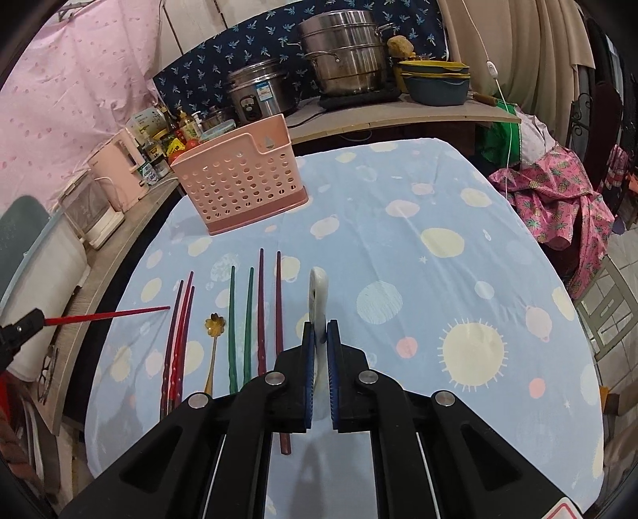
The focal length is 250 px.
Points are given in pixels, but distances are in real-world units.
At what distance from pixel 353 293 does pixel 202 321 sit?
189 mm

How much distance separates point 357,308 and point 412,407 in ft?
0.585

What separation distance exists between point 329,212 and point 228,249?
163mm

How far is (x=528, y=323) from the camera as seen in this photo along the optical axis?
175 millimetres

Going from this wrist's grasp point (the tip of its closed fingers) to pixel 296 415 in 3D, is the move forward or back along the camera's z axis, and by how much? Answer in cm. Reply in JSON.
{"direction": "back", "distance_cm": 6.6}

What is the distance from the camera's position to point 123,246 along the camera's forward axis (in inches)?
16.64

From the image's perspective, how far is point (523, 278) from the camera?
0.206m

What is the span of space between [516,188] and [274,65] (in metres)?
0.984

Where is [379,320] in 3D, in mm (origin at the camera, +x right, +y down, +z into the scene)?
(55, 49, 227)

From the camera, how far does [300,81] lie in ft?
3.060

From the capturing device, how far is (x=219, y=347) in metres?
0.252

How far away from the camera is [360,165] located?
1.443 ft

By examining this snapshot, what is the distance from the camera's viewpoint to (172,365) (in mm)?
244

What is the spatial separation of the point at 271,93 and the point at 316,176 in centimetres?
58.4

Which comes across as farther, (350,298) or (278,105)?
(278,105)

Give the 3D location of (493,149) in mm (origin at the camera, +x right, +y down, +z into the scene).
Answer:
(621, -428, 651)

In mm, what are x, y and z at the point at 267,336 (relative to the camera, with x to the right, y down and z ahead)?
(-55, 71, 247)

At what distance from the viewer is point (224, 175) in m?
0.332

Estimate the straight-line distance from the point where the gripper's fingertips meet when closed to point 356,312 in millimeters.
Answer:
116

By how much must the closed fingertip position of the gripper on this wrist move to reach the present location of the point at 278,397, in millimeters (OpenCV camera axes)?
(-14, 4, -59)

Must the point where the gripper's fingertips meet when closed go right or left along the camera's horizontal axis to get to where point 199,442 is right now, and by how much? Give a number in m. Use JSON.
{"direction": "left", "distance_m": 0.034}

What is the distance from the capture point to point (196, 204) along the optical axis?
0.360 metres

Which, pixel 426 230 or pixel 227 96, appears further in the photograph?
pixel 227 96

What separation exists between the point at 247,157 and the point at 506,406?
1.380 feet

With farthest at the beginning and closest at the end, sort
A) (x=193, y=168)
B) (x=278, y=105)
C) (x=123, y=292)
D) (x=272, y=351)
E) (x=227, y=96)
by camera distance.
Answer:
(x=227, y=96)
(x=278, y=105)
(x=123, y=292)
(x=193, y=168)
(x=272, y=351)

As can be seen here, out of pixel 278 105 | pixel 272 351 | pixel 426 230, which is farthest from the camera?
pixel 278 105
